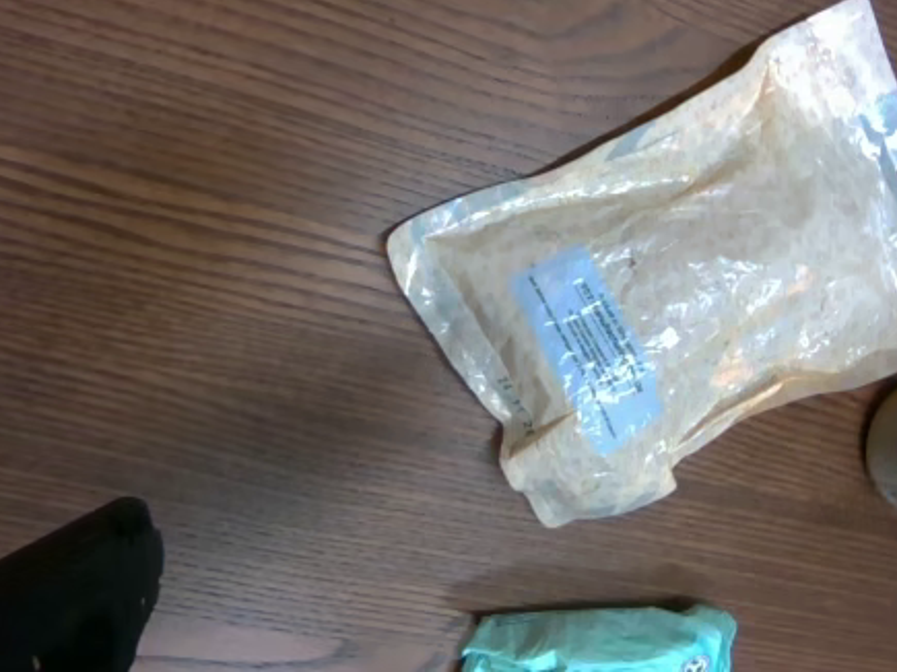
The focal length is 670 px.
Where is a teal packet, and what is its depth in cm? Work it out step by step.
Position in the image: (644, 640)
Endpoints: (471, 639), (733, 639)
Span in pixels = 733 - 471 = 262 px
Physical span ≈ 11.3 cm
Depth = focal length * physical span / span in pixels = 670 * 11.3 / 262 = 28.9 cm
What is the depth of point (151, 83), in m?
0.244
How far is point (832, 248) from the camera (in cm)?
27.4
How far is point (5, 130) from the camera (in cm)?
23.4
